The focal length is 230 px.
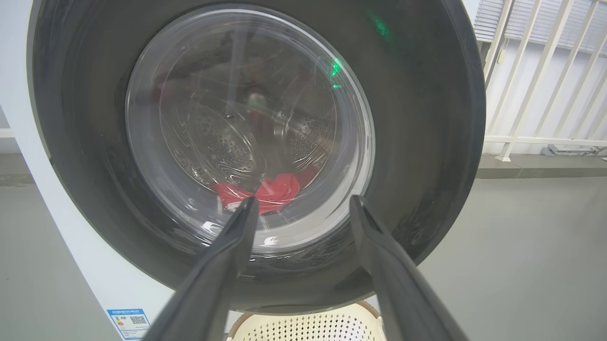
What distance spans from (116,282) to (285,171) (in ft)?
1.102

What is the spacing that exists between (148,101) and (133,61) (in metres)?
0.049

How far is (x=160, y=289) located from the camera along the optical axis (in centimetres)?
39.1

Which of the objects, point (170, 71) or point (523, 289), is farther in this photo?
point (523, 289)

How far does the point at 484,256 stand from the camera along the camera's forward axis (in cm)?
73.9

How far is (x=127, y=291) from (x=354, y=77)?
500 millimetres

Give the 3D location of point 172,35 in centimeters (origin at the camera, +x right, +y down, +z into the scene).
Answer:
(-14.9, -14.8, 25.7)

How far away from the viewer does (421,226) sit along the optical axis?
26.6 cm

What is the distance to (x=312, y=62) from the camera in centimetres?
29.8

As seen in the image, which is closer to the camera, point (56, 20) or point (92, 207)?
point (56, 20)

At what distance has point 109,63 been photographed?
236 millimetres

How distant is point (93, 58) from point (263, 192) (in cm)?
27.1

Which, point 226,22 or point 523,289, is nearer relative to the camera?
point 226,22

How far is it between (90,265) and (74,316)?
298mm

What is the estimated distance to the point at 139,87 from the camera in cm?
27.4

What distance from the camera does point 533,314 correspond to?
55.1cm

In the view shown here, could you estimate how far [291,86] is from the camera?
1.055 ft

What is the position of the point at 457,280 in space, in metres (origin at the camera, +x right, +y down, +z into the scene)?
(0.443, 0.331, 0.649)

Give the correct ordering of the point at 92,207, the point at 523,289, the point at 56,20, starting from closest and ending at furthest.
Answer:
the point at 56,20
the point at 92,207
the point at 523,289

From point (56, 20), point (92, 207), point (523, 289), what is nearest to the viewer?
point (56, 20)

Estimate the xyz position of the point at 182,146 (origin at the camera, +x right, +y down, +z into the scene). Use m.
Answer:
(-0.176, -0.027, 0.337)

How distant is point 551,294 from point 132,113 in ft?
3.478

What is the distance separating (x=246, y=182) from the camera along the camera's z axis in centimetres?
38.6
